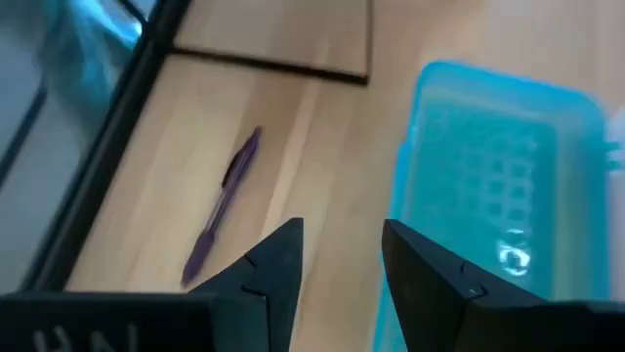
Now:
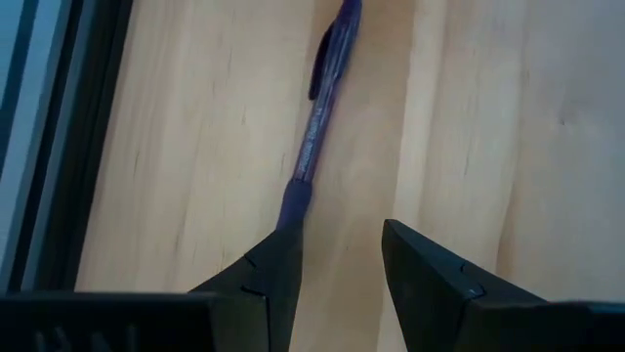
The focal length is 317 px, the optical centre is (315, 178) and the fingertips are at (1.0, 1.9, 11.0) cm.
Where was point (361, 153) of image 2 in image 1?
[243, 219]
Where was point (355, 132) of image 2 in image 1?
[242, 207]
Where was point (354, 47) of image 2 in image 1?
[250, 162]
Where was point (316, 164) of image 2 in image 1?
[219, 223]
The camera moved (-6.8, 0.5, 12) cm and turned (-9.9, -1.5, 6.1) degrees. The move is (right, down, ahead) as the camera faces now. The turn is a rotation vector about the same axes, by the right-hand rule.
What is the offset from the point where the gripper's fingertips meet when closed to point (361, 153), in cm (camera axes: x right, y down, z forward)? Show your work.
Match in image 1: (243, 219)
Lens distortion: small
Without the rotation = (243, 219) rotated by (9.9, 1.5, -6.1) degrees = (254, 171)
Parallax in x = 254 − 361 = -107 px
Pixels from centre = 254 − 315 = -61 px
Depth = (focal length × move right − pixels from centre × move ahead) / parallax = (317 × (-6.8) − (-61) × 12) / (-107) = (-2155.6 − (-732)) / (-107) = -1423.6 / (-107) = 13.3 cm
Right of the camera = (x − centre x) × depth / focal length = (361 − 315) × 13.3 / 317 = 1.9 cm
Down from the camera = (y − centre y) × depth / focal length = (153 − 178) × 13.3 / 317 = -1.0 cm
From the fingertips = (right, down, depth) − fingertips = (1.9, -1.0, 13.3) − (1.0, 1.9, 11.0) = (0.9, -2.9, 2.3) cm
Would the fingertips close on that exact spot? no
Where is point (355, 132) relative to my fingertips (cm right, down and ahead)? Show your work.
Match in image 1: (242, 207)
Lens distortion: small
Without the rotation = (242, 207) rotated by (9.9, 1.5, -6.1) degrees = (251, 159)
Parallax in x = 251 − 355 = -104 px
Pixels from centre = 251 − 315 = -64 px
Depth = (focal length × move right − pixels from centre × move ahead) / parallax = (317 × (-6.8) − (-64) × 12) / (-104) = (-2155.6 − (-768)) / (-104) = -1387.6 / (-104) = 13.3 cm
Right of the camera = (x − centre x) × depth / focal length = (355 − 315) × 13.3 / 317 = 1.7 cm
Down from the camera = (y − centre y) × depth / focal length = (132 − 178) × 13.3 / 317 = -1.9 cm
From the fingertips = (right, down, depth) − fingertips = (1.7, -1.9, 13.3) − (1.0, 1.9, 11.0) = (0.7, -3.8, 2.3) cm
Would the fingertips close on that exact spot? no
